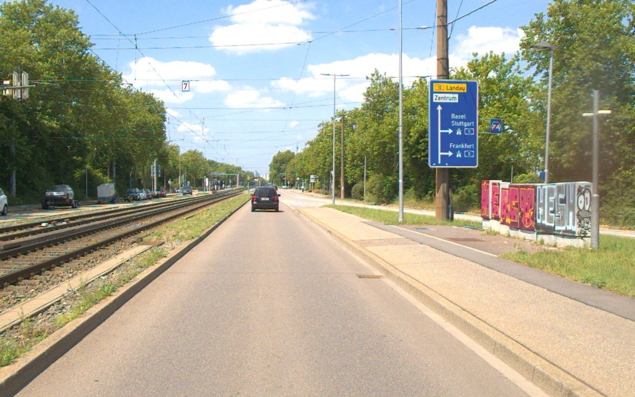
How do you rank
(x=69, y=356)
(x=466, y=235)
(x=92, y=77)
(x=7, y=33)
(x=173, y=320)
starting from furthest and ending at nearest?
(x=92, y=77)
(x=7, y=33)
(x=466, y=235)
(x=173, y=320)
(x=69, y=356)

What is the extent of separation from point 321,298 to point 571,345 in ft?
14.3

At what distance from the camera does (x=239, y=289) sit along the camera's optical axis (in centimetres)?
1074

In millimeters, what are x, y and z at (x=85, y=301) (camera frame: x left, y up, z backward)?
(2664, -1128, -8131)

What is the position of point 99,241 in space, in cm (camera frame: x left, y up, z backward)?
(631, -120, -2056)

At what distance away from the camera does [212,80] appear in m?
29.5

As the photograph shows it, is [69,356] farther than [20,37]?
No

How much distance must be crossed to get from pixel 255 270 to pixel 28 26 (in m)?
62.5

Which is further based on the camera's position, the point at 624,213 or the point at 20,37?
the point at 20,37

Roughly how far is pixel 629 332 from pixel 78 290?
6641 mm

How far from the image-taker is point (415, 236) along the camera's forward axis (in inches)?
757

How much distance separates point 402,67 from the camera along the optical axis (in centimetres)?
2656

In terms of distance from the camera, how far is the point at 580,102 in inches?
1627

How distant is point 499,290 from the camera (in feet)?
31.3

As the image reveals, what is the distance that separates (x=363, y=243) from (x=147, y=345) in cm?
1166

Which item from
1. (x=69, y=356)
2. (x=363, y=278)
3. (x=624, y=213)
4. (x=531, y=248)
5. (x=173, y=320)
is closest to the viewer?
(x=69, y=356)

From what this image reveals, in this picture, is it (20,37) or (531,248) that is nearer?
(531,248)

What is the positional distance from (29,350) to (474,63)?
173ft

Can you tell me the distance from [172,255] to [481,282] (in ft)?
21.3

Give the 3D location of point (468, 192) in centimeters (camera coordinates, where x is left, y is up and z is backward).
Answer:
(-1280, 44, -6147)

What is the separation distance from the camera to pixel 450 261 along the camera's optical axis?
1318 cm

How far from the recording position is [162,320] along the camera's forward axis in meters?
8.17

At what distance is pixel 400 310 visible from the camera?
9.12m
